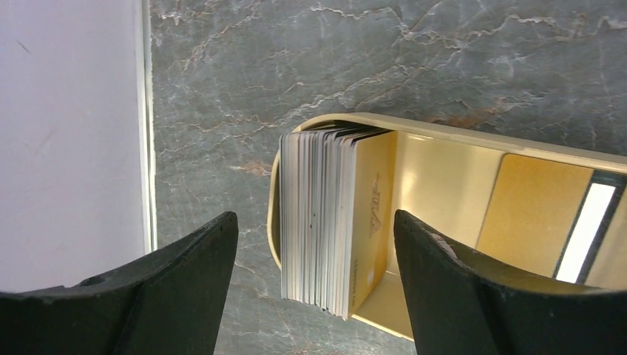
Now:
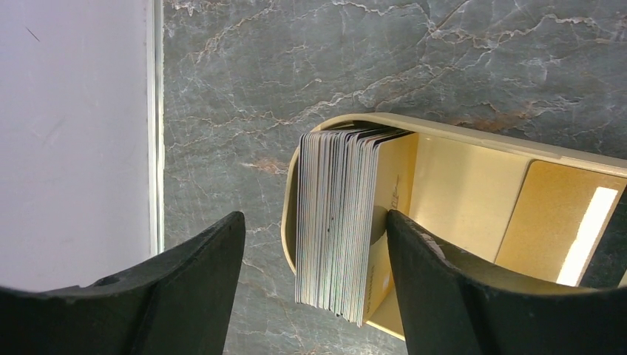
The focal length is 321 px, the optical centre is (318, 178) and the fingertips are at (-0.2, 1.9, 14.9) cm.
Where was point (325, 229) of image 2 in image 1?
[307, 225]
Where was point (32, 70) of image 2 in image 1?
[24, 82]
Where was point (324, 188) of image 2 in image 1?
[305, 186]
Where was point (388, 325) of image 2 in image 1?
[376, 319]
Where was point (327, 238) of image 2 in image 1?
[310, 235]
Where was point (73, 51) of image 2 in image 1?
[64, 62]
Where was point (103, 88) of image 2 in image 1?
[94, 97]
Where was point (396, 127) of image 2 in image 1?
[373, 126]
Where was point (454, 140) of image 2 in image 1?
[429, 136]
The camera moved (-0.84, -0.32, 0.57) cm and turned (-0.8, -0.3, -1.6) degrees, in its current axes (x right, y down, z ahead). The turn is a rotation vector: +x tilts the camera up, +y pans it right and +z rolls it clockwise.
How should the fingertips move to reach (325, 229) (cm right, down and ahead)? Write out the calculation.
Same point in image 1: (307, 225)
Lens distortion: small
Without the rotation = (307, 225) rotated by (0.8, 0.3, 1.6) degrees = (307, 220)
Shift in x = 307 - 325 = -18 px
Pixels from centre = 307 - 318 = -11 px
Depth = (focal length * move right - pixels from centre * move ahead) / shift = (321 * (-0.84) - (-11) * 0.57) / (-18) = (-269.64 - (-6.27)) / (-18) = -263.37 / (-18) = 14.6 cm
Right of the camera = (x - centre x) * depth / focal length = (325 - 318) * 14.6 / 321 = 0.3 cm
Down from the camera = (y - centre y) * depth / focal length = (229 - 178) * 14.6 / 321 = 2.3 cm
From the fingertips = (right, down, depth) - fingertips = (0.3, 2.3, 14.6) - (-0.2, 1.9, 14.9) = (0.5, 0.4, -0.3) cm
Between the fingers? yes
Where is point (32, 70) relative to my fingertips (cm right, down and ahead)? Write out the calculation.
Same point in image 1: (24, 82)
Lens distortion: small
Without the rotation = (24, 82) rotated by (0.8, 0.3, 1.6) degrees = (29, 69)
Shift in x = 29 - 32 = -3 px, too small to triangulate
Depth: about 22.9 cm
Right of the camera: about -20.6 cm
Down from the camera: about -7.8 cm
From the fingertips = (right, down, depth) - fingertips = (-20.6, -7.8, 22.9) - (-0.2, 1.9, 14.9) = (-20.4, -9.7, 8.0) cm
Between the fingers? no
